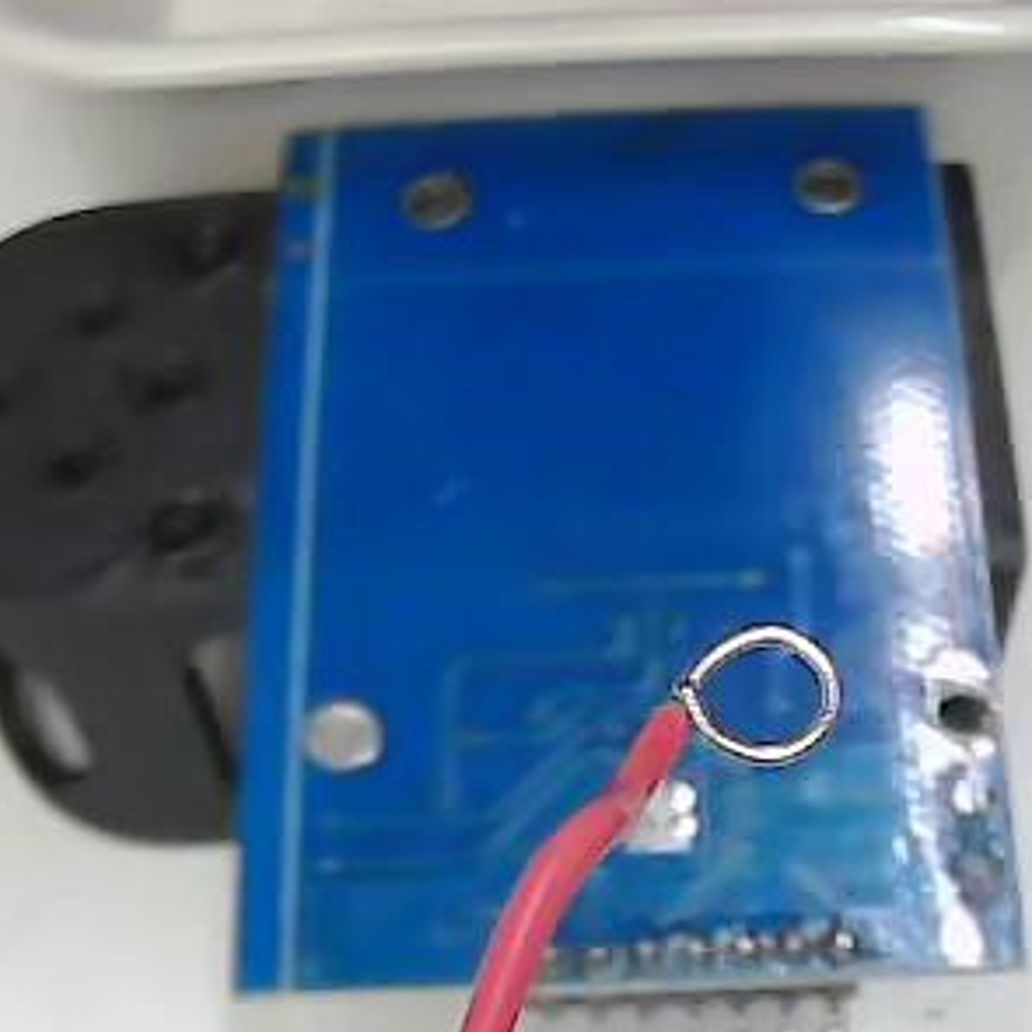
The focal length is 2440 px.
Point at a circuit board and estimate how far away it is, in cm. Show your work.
Location: (613, 400)
Endpoints: (258, 568), (981, 539)
Apparent span = √((981 − 258)² + (568 − 539)²) = 724 px
Real span ≈ 8.4 cm
Distance = focal length × real span / apparent span = 2440 × 8.4 / 724 = 28.3 cm
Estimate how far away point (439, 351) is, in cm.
29.0
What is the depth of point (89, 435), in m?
0.29
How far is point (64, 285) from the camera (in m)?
0.31
